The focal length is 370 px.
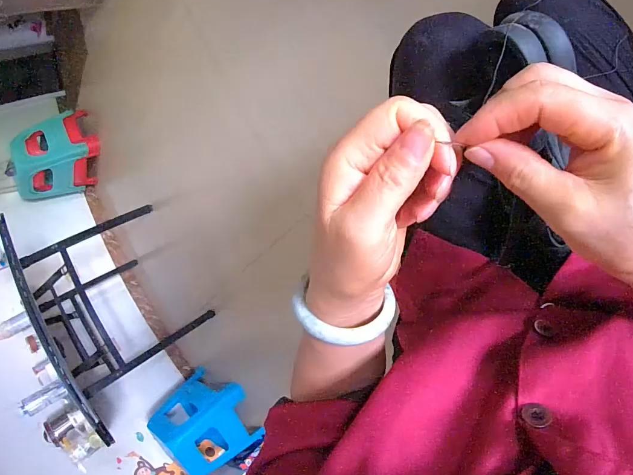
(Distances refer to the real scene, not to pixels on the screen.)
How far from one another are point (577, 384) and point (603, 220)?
0.116m

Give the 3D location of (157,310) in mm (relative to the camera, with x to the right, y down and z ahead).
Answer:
(-914, 426, 1952)

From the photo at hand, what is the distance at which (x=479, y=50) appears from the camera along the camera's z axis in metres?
0.219

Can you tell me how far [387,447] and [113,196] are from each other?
204.7 cm

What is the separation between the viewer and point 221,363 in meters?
1.782

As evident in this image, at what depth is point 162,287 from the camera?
1.858 metres

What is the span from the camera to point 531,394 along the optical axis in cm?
18.3

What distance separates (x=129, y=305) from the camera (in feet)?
6.522

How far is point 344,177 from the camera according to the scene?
17.6 cm

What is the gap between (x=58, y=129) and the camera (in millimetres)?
1594

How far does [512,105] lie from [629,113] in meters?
0.052

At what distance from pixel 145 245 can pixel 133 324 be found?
0.565 m

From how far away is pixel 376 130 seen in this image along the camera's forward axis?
16.6 cm

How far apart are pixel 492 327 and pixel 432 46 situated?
0.757 ft

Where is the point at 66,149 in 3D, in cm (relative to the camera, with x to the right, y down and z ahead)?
(-140.7, -40.8, 166.5)

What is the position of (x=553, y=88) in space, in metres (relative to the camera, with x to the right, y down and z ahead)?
(0.091, -0.058, 0.116)

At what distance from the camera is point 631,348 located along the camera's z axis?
0.536ft
